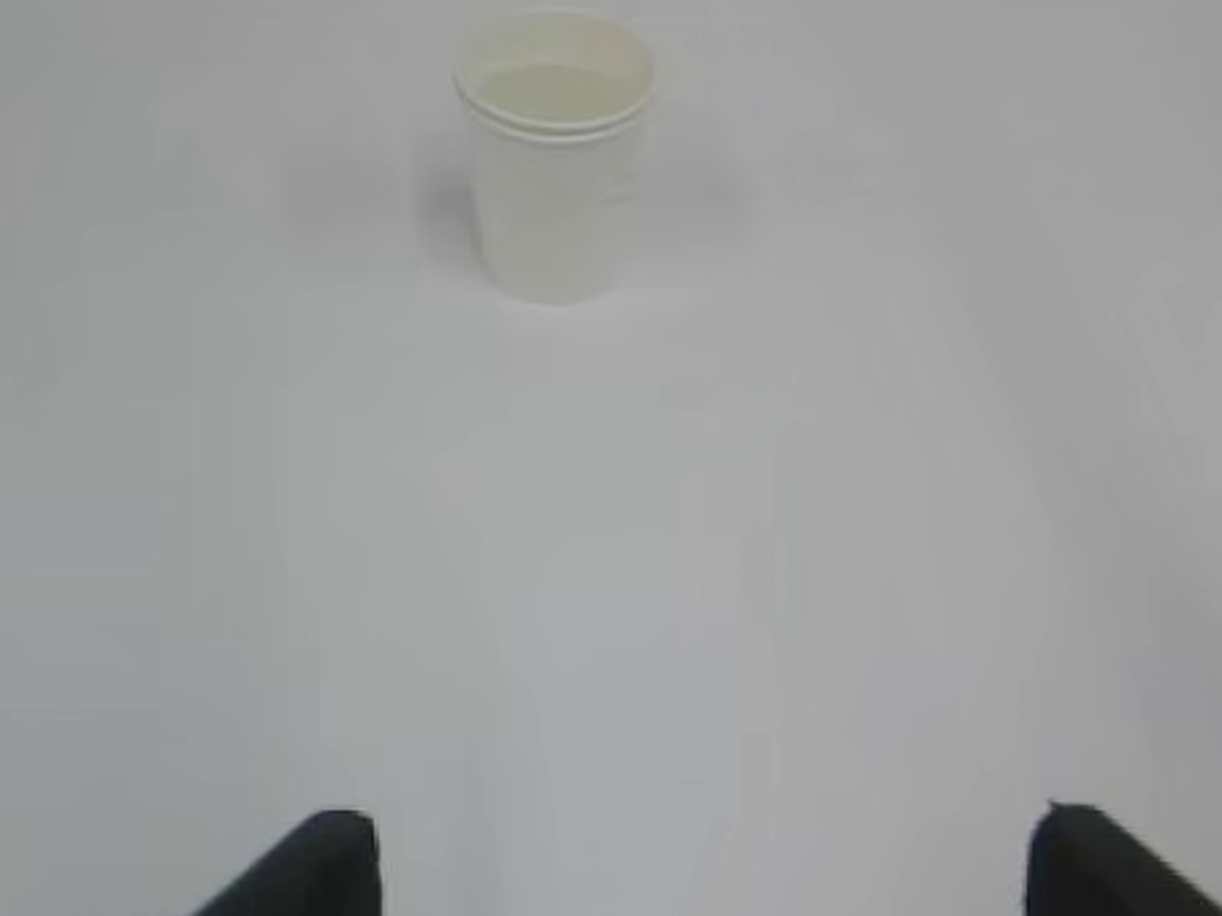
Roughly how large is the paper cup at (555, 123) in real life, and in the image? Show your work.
Physical size ~ 10.7 cm
Opposite edges: (555, 14), (555, 302)
Size in pixels = 302 - 14 = 288 px
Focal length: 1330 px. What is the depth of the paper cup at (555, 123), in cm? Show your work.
Depth = focal length * physical size / size in pixels = 1330 * 10.7 / 288 = 49.4 cm
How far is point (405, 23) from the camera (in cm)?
63.0
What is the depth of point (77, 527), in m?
0.432
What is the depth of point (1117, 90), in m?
0.656
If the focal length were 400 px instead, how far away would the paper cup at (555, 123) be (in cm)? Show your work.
Depth = focal length * physical size / size in pixels = 400 * 10.7 / 288 = 14.9 cm
